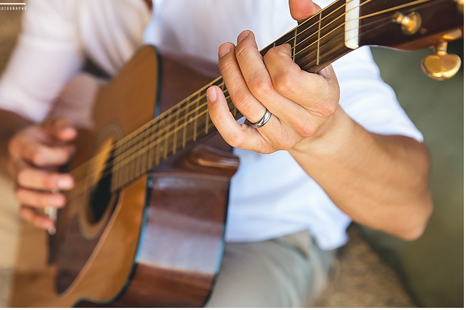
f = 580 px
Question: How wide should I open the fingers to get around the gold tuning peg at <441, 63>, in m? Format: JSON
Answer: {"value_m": 0.023}

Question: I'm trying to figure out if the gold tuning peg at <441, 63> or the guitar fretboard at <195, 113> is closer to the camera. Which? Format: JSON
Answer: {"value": "gold tuning peg"}

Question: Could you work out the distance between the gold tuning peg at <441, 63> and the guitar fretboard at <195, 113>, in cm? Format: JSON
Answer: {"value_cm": 20.7}

